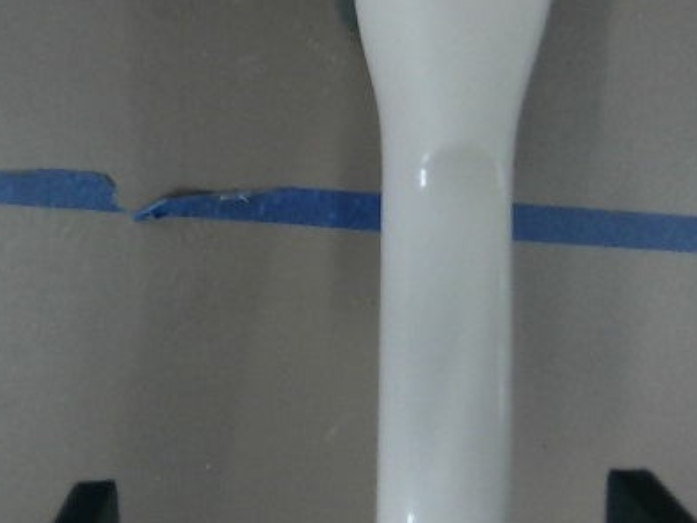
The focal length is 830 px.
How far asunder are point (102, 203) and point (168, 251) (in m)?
0.020

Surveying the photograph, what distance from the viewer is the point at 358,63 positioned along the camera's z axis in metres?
0.193

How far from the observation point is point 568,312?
0.224 metres

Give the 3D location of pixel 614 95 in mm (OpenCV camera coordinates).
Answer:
(65, -41, 203)

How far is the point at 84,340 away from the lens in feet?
0.692

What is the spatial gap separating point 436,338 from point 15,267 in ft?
0.372

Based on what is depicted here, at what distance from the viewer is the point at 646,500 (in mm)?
138

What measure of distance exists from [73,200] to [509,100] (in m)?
0.110

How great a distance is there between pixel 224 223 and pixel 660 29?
0.377 ft

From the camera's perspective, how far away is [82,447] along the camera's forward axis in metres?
0.222

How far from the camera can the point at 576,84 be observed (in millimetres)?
201

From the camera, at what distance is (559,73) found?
0.654ft

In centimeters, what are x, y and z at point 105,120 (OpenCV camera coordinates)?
(-5.8, -3.3, 19.1)

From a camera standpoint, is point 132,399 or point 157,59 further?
point 132,399

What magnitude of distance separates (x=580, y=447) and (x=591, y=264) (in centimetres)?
5.5

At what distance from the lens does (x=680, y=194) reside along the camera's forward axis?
215mm

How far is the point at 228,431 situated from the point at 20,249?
2.88 inches

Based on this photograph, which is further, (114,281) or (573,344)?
(573,344)

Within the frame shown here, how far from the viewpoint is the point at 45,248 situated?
0.659 feet

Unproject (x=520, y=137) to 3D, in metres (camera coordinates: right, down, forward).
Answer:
(0.042, -0.030, 0.204)

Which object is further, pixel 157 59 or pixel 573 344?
pixel 573 344
